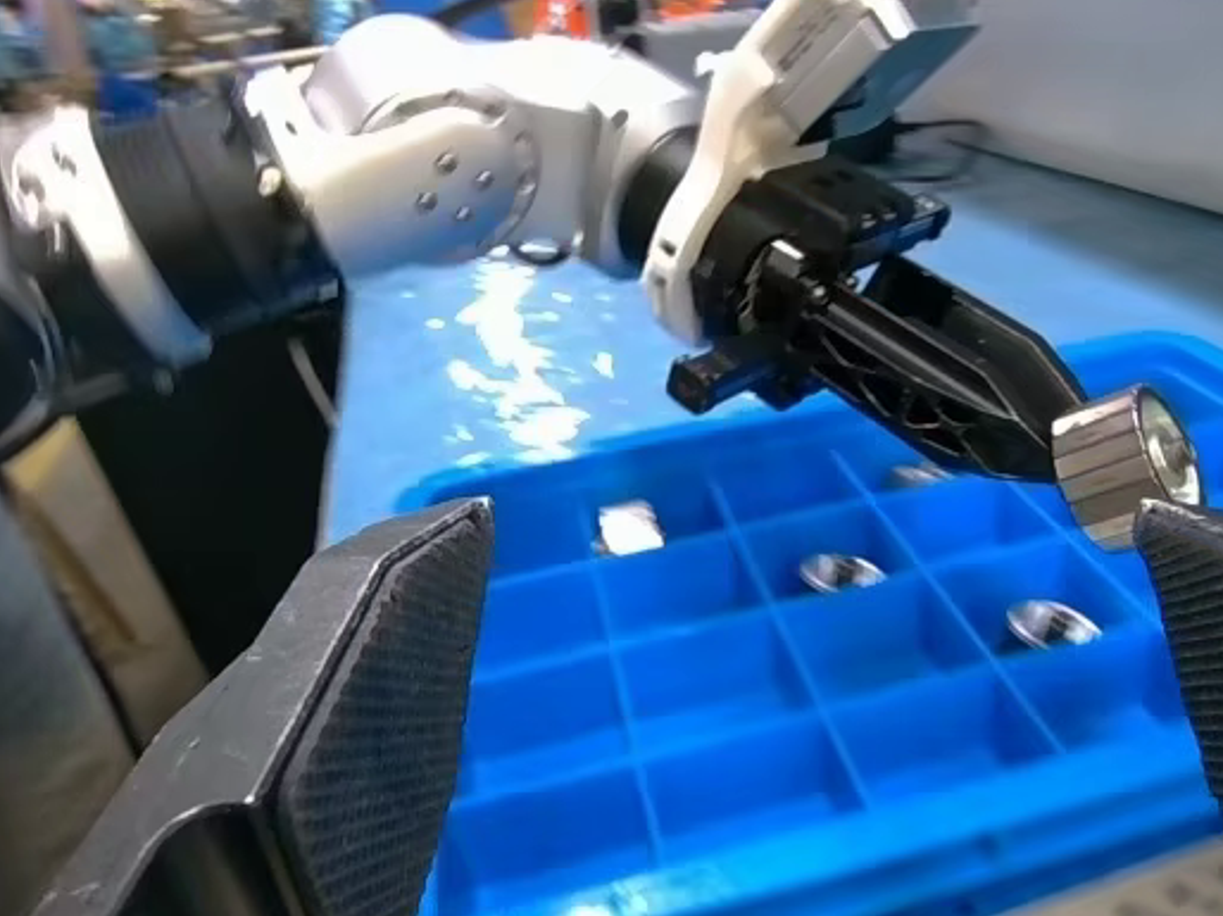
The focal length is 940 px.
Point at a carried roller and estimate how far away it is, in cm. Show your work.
Location: (1126, 460)
Edge pixels: (1064, 497), (1185, 437)
Apparent size = sqrt((1185 - 1064)^2 + (497 - 437)^2) = 135 px
Actual size: about 2.8 cm
Depth = focal length * actual size / apparent size = 940 * 2.8 / 135 = 19.5 cm
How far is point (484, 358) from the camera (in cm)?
58.4
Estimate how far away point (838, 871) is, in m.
0.195
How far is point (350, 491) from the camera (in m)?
0.429
